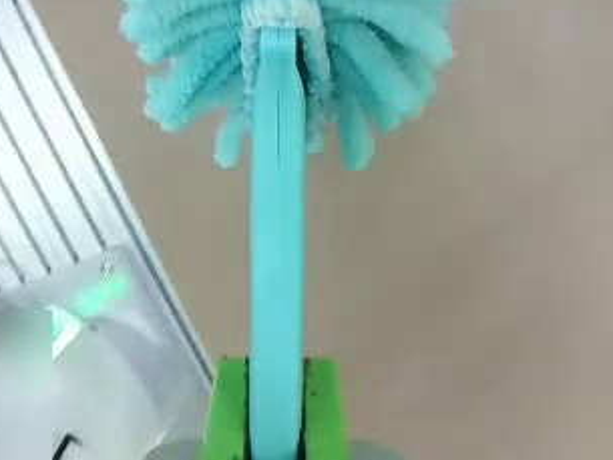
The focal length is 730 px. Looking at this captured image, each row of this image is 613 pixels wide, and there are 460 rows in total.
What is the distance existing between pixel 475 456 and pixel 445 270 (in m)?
0.133

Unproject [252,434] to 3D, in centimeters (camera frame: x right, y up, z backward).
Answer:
(-0.9, -3.5, -12.0)

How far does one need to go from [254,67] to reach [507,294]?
1.052 feet

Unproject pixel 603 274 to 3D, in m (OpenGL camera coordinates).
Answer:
(0.170, -0.026, -0.395)

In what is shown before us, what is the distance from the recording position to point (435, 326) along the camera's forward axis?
424 millimetres

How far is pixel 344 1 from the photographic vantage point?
0.397 feet

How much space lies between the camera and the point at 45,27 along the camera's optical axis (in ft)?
1.292

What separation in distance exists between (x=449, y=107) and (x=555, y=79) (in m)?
0.059

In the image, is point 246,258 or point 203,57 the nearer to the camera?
point 203,57

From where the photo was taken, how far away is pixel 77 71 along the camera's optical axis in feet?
1.319

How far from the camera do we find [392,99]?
133 mm

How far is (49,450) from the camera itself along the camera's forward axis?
0.450 m

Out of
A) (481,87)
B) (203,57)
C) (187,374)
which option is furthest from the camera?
(187,374)

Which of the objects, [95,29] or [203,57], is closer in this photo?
[203,57]

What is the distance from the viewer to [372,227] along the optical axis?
409mm

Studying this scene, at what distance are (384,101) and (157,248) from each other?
320mm

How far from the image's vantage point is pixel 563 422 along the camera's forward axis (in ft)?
1.413

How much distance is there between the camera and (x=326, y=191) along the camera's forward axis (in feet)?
1.331

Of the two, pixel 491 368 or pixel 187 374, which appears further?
pixel 187 374

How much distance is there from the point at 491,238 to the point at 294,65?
304 millimetres

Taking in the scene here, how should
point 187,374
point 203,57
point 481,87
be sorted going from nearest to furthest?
1. point 203,57
2. point 481,87
3. point 187,374

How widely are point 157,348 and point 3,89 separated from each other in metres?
0.230

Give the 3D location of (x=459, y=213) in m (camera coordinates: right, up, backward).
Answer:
(0.084, 0.008, -0.398)
